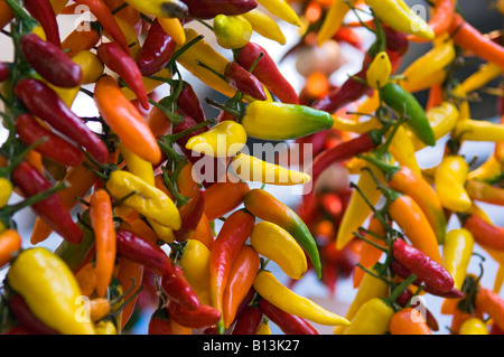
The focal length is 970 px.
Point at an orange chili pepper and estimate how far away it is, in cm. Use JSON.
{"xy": [103, 238], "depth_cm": 51.7}
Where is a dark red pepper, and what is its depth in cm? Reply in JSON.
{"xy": [59, 115], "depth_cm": 51.8}
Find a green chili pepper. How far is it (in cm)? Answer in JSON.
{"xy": [409, 111], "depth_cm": 71.3}
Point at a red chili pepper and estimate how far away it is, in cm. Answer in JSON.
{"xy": [227, 254], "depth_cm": 59.2}
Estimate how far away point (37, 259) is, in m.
0.503
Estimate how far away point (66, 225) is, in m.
0.521
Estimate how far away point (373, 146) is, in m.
0.734
